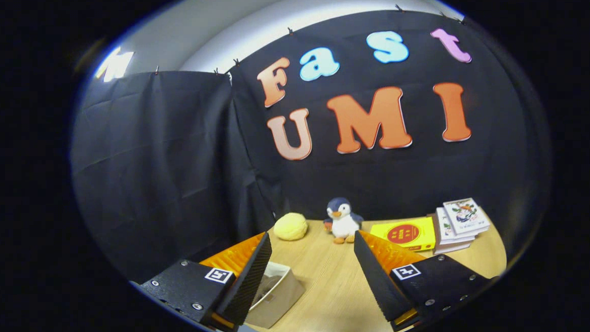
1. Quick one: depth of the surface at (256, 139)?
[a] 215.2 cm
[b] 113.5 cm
b
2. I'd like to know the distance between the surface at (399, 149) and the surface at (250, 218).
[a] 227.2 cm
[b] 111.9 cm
b
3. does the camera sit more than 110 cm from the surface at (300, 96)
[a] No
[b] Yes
a
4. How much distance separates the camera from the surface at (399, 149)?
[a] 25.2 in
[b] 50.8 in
a
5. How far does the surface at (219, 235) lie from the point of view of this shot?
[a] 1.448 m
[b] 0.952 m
b
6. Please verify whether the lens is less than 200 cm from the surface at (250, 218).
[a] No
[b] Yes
b
